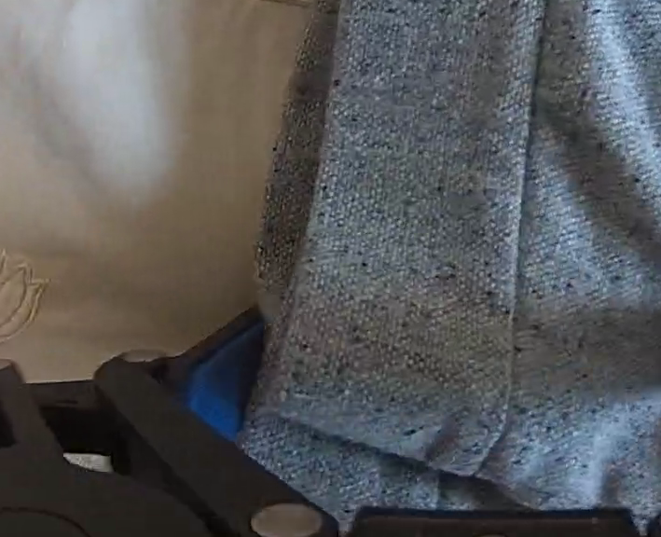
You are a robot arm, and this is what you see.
Question: quick q: the cream embroidered bedspread @ <22, 14> under 10 in from the cam? Write 1 for yes and 0 for no.
Answer: 1

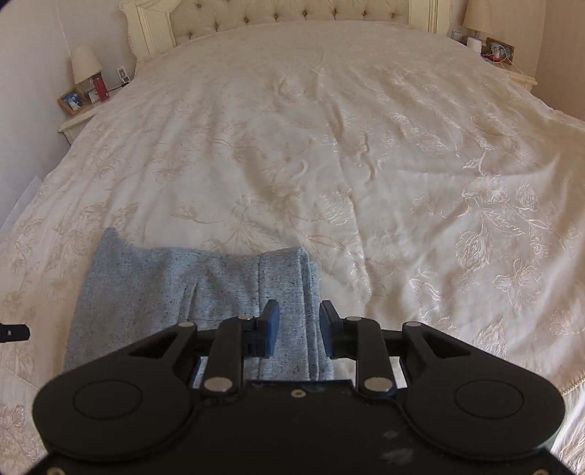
Question: quick q: the spot at <307, 327> under 23 in from the cam? Write 1 for yes and 0 for no.
Answer: 1

